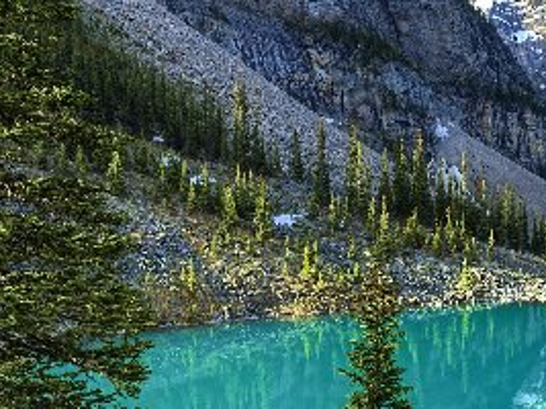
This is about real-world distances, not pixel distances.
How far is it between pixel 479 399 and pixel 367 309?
3746 cm

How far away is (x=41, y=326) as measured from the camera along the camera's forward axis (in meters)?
10.5

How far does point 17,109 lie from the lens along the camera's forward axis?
11.0m

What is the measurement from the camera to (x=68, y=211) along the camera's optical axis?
11.1 m

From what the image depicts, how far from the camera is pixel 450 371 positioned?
2582 inches

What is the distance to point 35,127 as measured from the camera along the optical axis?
1058 cm

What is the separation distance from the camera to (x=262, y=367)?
64.9m

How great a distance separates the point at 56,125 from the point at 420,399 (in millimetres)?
48093

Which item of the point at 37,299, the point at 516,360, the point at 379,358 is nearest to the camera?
the point at 37,299

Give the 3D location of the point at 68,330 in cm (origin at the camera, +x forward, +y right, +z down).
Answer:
(1060, -239, 148)

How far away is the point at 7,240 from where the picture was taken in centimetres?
1087

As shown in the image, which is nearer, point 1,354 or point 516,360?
point 1,354

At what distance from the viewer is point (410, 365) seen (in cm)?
6640

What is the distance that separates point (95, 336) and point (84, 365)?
0.39m

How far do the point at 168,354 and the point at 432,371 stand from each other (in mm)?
20122

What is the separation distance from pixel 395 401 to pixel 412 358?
46250mm

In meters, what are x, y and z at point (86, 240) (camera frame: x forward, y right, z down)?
(10.90, -2.24, 0.43)

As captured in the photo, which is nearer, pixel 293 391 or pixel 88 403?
pixel 88 403

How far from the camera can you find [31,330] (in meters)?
10.5

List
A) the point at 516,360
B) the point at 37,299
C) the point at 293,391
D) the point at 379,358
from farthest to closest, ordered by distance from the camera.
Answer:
the point at 516,360
the point at 293,391
the point at 379,358
the point at 37,299

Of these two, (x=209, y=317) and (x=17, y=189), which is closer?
(x=17, y=189)

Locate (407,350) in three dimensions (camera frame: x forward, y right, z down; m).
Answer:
(71.62, 11.09, 12.02)

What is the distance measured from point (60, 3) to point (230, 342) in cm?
6317
